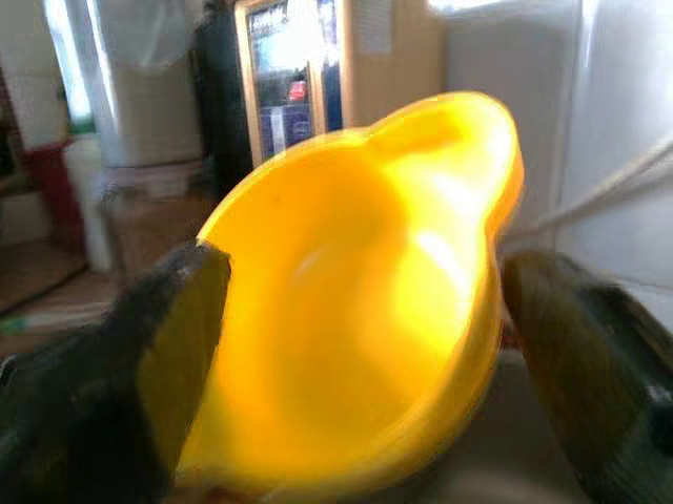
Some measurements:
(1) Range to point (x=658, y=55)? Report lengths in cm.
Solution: 32.4 cm
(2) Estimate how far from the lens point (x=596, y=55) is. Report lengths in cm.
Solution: 35.1 cm
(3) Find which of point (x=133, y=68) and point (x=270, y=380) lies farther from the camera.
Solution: point (x=133, y=68)
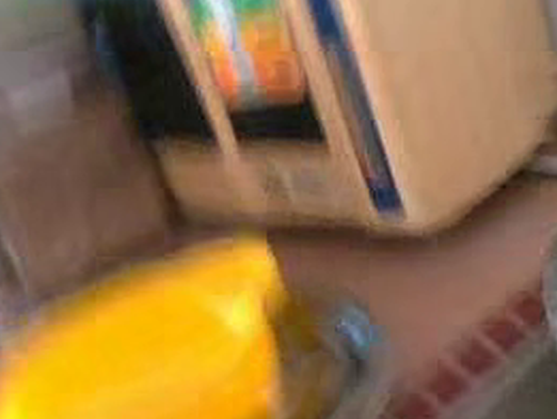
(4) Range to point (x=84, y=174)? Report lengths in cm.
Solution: 52.5 cm
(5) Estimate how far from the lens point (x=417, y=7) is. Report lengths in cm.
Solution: 39.5 cm
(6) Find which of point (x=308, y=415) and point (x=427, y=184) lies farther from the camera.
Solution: point (x=427, y=184)
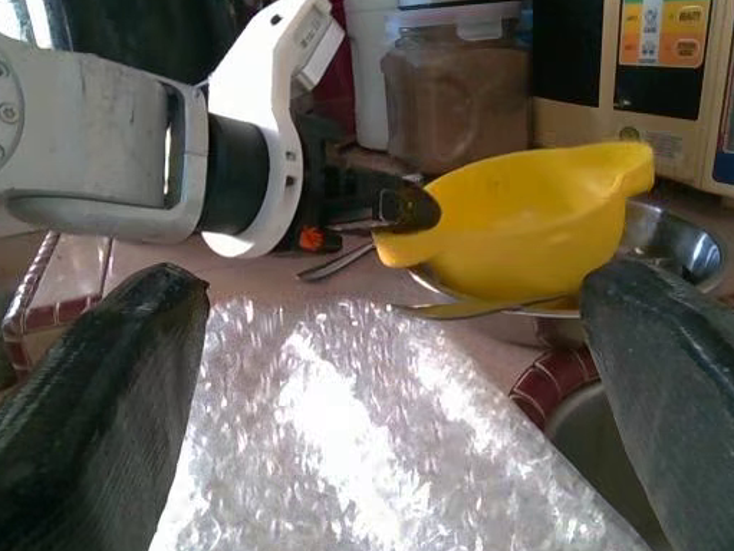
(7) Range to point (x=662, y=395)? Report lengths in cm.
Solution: 7.6 cm
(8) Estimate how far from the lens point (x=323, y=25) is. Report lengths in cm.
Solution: 24.7 cm
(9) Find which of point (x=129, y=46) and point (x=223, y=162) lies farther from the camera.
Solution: point (x=129, y=46)
